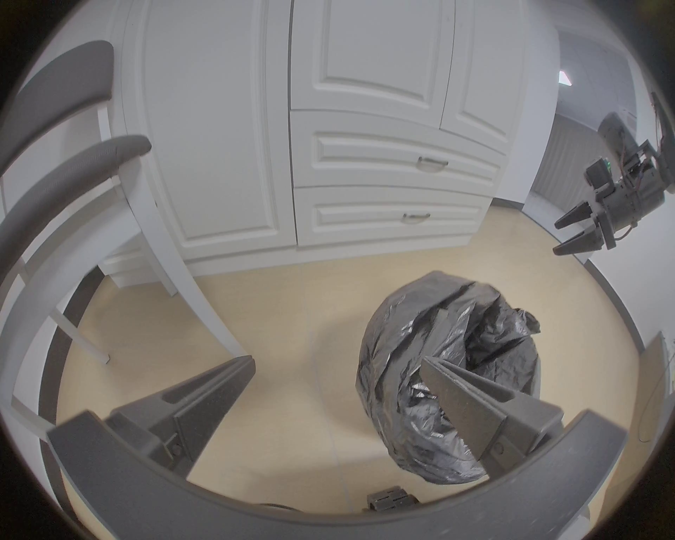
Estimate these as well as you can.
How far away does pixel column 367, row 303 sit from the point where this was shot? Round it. Roughly 20 in from the viewpoint.
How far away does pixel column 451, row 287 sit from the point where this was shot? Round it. Roughly 8 in from the viewpoint.
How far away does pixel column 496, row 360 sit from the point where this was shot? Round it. Roughly 7 in from the viewpoint.
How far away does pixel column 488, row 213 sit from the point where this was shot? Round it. Roughly 47 in from the viewpoint.
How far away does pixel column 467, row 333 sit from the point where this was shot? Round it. Roughly 9 in from the viewpoint.
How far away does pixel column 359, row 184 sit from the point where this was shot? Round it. Roughly 18 in from the viewpoint.
